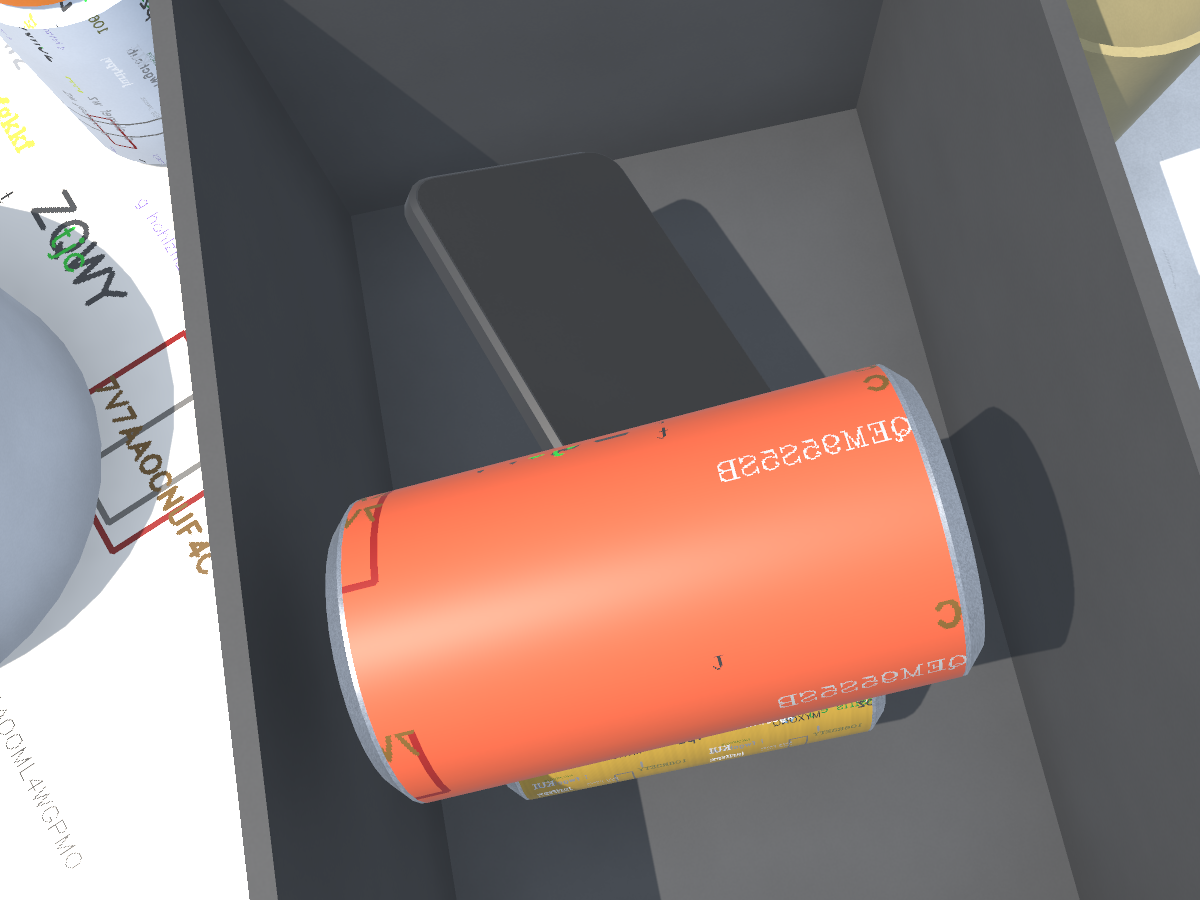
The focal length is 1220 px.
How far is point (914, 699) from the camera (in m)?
0.391
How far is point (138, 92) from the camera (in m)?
0.411
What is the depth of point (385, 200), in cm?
44.3
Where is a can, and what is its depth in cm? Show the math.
Position in the image: (653, 587)
Endpoints: (333, 658), (962, 510)
Apparent size = √((962 − 333)² + (658 − 510)²) = 646 px
Actual size ≈ 12.1 cm
Distance from the camera = focal length × actual size / apparent size = 1220 × 12.1 / 646 = 22.9 cm
